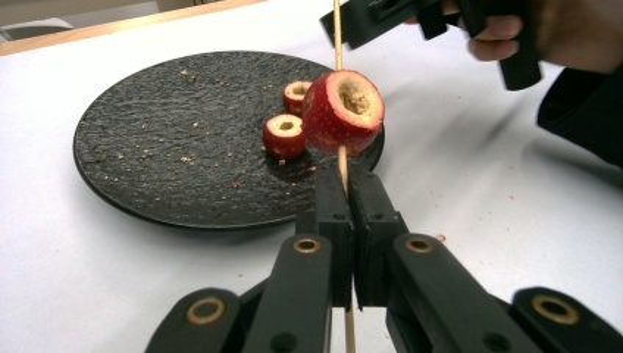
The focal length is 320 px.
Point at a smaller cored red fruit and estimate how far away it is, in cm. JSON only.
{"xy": [282, 136], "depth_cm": 20.6}
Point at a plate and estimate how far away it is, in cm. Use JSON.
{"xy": [174, 162], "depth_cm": 20.4}
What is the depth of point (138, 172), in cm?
18.9
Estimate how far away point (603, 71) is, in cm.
22.2
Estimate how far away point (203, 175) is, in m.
0.198
